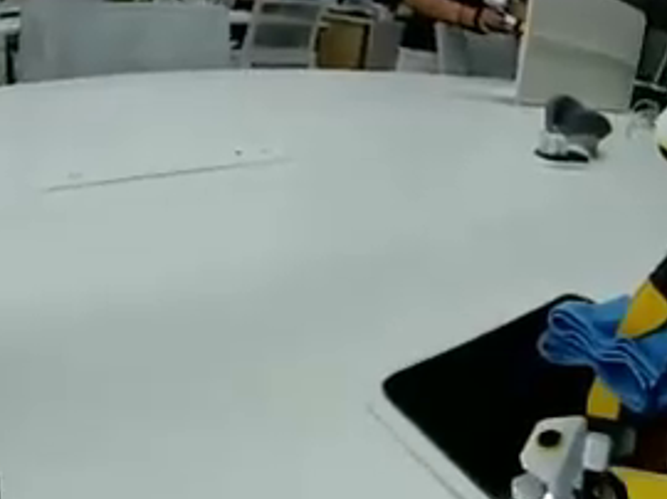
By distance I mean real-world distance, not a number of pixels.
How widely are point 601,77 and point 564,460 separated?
60.07 inches

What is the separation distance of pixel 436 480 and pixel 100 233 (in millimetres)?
349

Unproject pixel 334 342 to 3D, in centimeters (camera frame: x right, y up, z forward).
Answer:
(0.1, -6.1, 34.1)

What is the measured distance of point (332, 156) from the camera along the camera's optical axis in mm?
685

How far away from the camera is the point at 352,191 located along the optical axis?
1.914 ft

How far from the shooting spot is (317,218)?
0.511 meters

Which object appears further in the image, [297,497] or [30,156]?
[30,156]

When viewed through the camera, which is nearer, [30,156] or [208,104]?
[30,156]

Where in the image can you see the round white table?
(149, 322)

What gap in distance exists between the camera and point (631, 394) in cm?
29.8

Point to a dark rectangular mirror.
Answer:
(507, 403)

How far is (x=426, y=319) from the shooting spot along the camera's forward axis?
0.376 meters

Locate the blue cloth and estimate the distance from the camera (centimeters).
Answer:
[621, 344], 31.9 centimeters

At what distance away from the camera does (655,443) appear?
27.3cm

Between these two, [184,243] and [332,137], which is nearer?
[184,243]

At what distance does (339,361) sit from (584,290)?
0.262 meters

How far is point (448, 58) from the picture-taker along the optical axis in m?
1.621

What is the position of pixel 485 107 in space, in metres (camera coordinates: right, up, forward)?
(0.357, 0.331, 1.159)

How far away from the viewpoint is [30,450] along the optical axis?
222 mm

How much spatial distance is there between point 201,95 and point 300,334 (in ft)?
2.400
